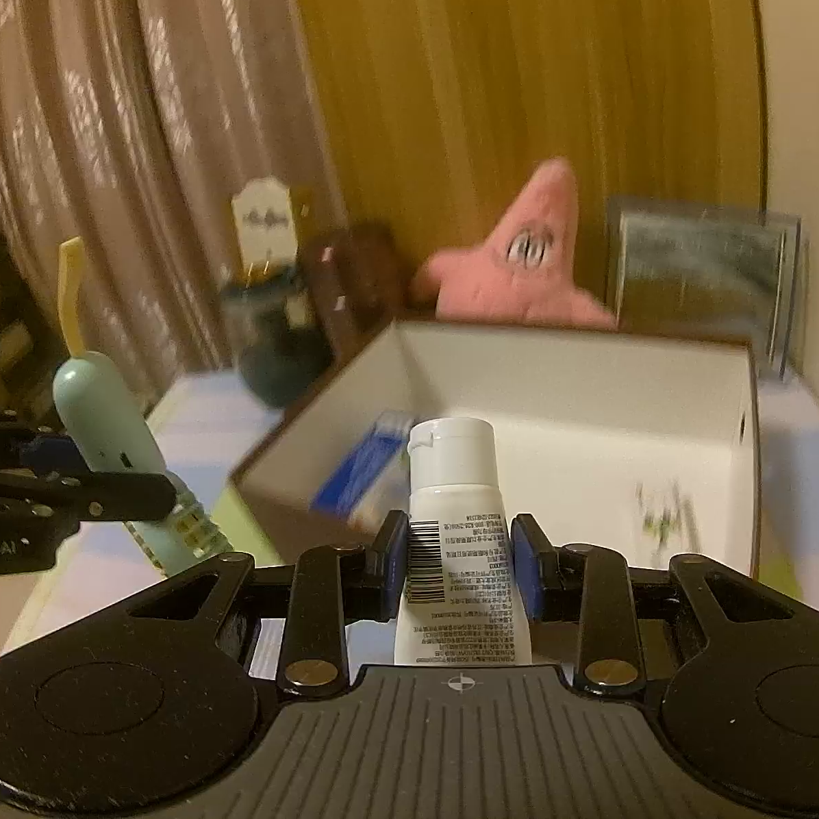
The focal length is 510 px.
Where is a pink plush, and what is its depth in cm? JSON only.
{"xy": [516, 276], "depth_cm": 49.0}
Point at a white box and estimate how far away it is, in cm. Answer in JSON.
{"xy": [596, 418], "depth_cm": 47.6}
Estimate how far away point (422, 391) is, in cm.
55.0
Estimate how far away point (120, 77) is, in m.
1.06
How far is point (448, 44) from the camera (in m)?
0.44
